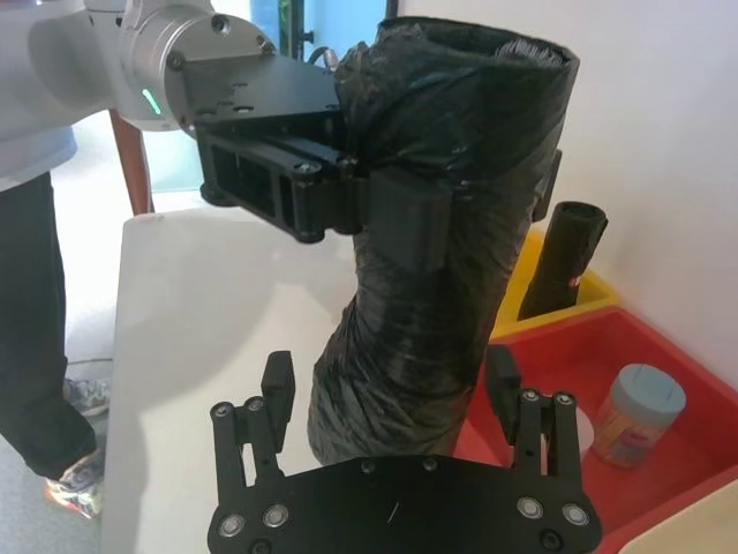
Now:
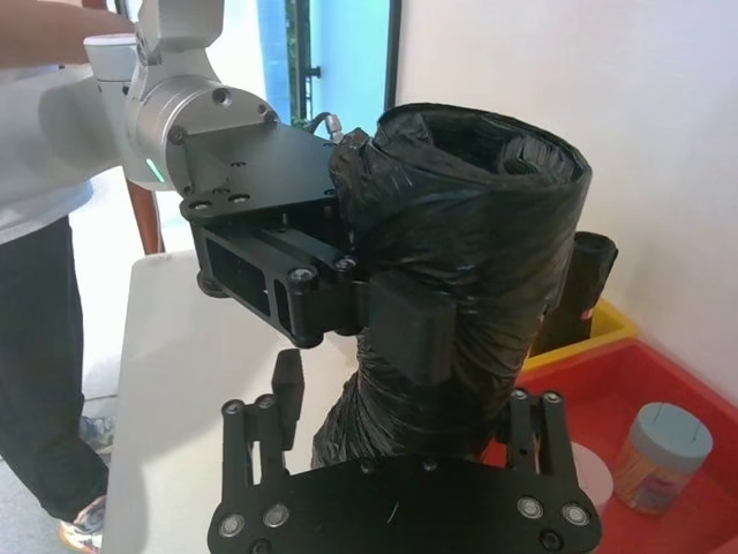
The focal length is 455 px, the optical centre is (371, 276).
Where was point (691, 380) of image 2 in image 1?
[668, 345]
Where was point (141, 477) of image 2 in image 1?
[139, 426]
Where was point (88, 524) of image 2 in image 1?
[74, 482]
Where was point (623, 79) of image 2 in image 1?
[622, 52]
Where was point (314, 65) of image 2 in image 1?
[307, 29]
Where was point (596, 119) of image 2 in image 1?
[593, 92]
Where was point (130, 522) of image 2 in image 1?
[130, 467]
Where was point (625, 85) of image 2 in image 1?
[623, 59]
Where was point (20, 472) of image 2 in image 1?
[4, 431]
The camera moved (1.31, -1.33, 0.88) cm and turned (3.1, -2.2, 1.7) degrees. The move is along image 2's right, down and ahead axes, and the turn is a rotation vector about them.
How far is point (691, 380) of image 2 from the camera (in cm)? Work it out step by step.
Same point in image 1: (668, 345)
Lens distortion: small
With the camera's turn undone = (668, 345) rotated by (-3.1, 2.2, -1.7) degrees = (699, 363)
Shift in y = 363 − 380 = -17 px
Pixels from centre = 363 − 276 = 87 px
Depth = (focal length × move down − pixels from centre × move ahead) ÷ shift = (455 × (-1.33) − 87 × 0.88) ÷ (-17) = (-605.15 − 76.56) ÷ (-17) = -681.71 ÷ (-17) = 40.1 cm
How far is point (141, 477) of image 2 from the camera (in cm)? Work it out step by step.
Same point in image 1: (139, 426)
Lens distortion: small
With the camera's turn undone = (139, 426) rotated by (-3.1, 2.2, -1.7) degrees = (161, 457)
Shift in x = 161 − 141 = 20 px
Pixels from centre = 161 − 371 = -210 px
Depth = (focal length × move right − pixels from centre × move ahead) ÷ shift = (455 × 1.31 − (-210) × 0.88) ÷ 20 = (596.05 − (-184.8)) ÷ 20 = 780.85 ÷ 20 = 39.0 cm
